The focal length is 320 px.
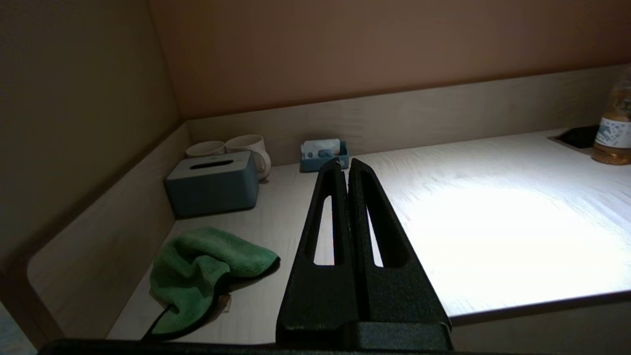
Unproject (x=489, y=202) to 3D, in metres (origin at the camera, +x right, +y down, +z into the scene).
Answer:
(0.313, 0.040, 0.573)

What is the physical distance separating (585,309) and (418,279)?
17.29 inches

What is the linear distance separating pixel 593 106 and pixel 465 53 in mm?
392

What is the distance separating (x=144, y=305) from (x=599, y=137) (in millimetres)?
884

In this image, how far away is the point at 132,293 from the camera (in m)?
0.47

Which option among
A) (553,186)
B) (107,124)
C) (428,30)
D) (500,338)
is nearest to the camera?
(500,338)

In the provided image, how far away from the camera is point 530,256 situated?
0.44 metres

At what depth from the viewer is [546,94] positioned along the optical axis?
80.5 cm

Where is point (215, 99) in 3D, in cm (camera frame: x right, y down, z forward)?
(-24.0, -19.5, 76.1)

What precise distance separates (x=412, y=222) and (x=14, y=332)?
0.53 metres

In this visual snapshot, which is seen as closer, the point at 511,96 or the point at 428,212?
the point at 428,212

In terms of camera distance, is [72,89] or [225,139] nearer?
[72,89]

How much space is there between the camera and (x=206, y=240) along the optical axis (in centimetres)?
44.4

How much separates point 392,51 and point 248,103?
14.32 inches

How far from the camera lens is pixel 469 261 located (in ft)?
1.47

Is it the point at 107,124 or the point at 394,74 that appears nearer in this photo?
the point at 107,124

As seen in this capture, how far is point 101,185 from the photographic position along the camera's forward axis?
446 mm

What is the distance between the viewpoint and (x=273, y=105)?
2.565 feet

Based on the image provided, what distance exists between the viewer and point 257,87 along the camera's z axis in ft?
2.49

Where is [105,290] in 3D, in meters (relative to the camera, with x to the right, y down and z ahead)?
(-0.272, 0.141, 0.406)

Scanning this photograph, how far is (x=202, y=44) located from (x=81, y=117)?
0.36m

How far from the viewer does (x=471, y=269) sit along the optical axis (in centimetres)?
43.3

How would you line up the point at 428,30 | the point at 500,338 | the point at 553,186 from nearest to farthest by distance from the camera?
the point at 500,338
the point at 553,186
the point at 428,30
